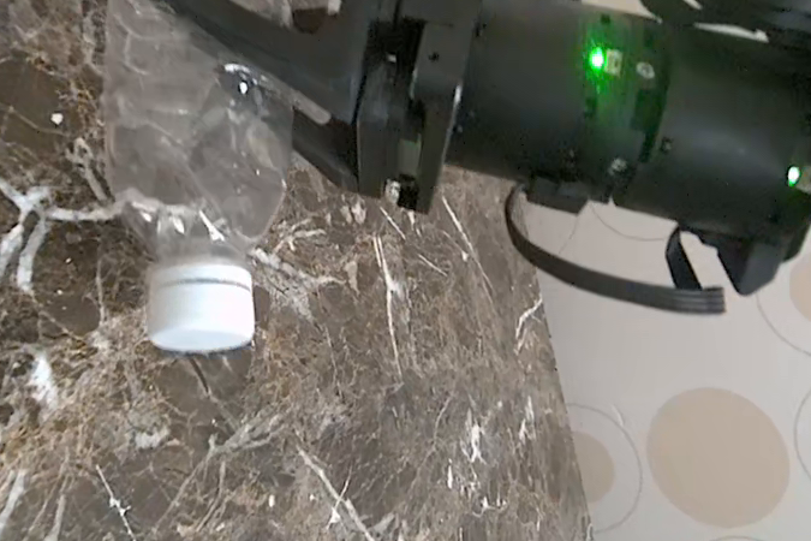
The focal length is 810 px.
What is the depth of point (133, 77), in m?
0.263
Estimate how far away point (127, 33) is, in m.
0.268
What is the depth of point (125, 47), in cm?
26.7
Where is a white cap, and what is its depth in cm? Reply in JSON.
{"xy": [201, 289], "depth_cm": 25.6}
